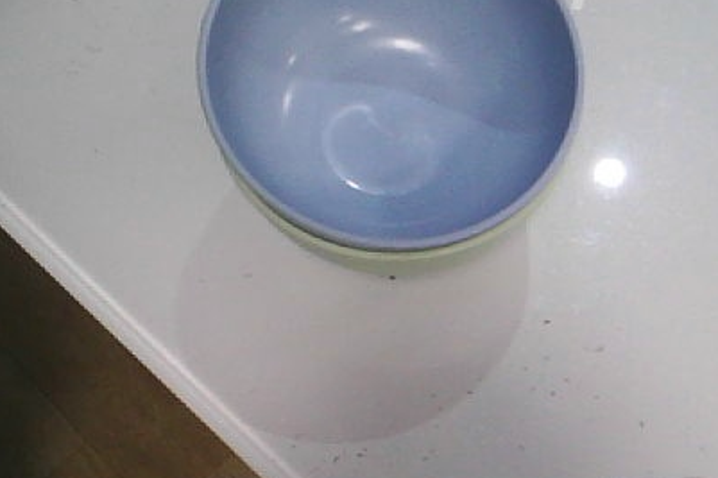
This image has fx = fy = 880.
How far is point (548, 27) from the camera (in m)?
0.327
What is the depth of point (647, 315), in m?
0.354
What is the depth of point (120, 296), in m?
0.359
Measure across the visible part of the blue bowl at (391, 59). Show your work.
True size ≈ 13.4 cm
Edges: (199, 76), (579, 76)
Apparent size = 579 − 199 = 380 px
